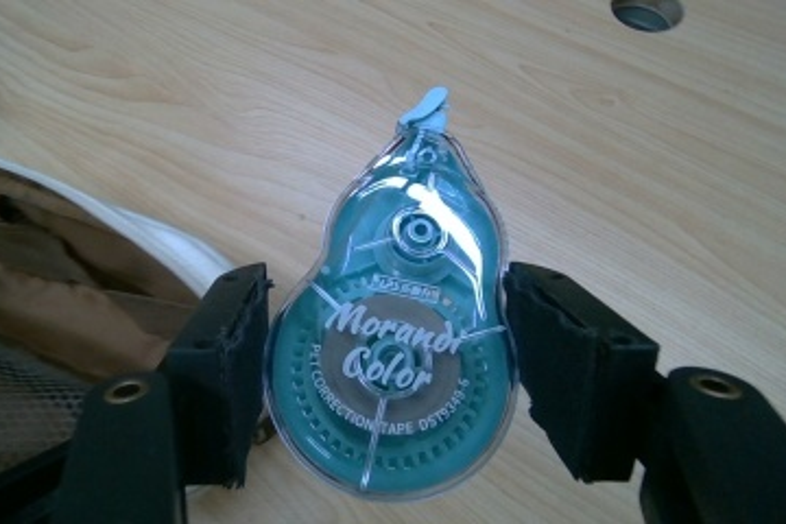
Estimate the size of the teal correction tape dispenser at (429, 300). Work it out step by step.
Physical span ≈ 5.8 cm
Edges: (332, 483), (485, 196)
Span in the image = √((485 − 332)² + (483 − 196)²) = 325 px
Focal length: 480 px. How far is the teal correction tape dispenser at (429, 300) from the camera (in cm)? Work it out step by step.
Distance = focal length × physical span ÷ span in the image = 480 × 5.8 ÷ 325 = 8.6 cm
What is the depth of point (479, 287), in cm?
8.4
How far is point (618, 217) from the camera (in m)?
0.271
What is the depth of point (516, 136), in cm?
29.8
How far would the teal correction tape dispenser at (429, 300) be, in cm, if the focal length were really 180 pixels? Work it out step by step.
Distance = focal length × physical span ÷ span in the image = 180 × 5.8 ÷ 325 = 3.2 cm
